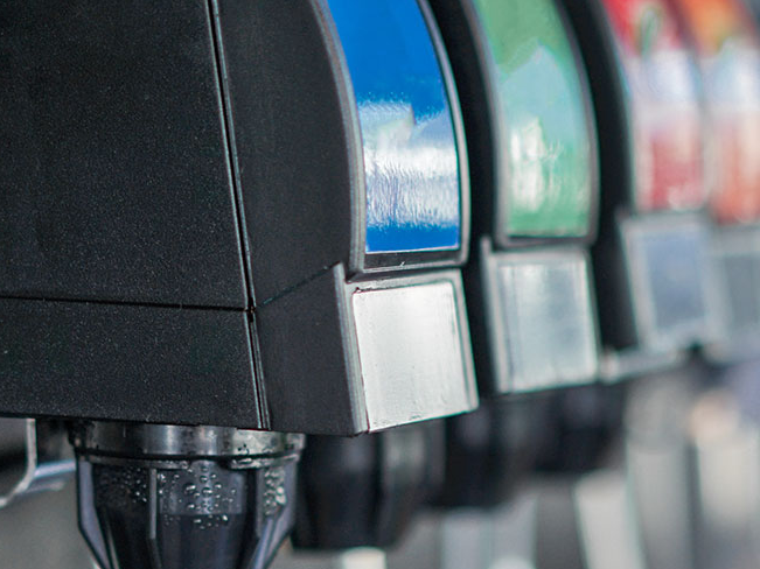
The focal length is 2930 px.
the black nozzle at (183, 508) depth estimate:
24.9 inches.
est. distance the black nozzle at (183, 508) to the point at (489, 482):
6.7 inches.
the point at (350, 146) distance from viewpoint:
23.3 inches.
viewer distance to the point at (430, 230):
24.5 inches.
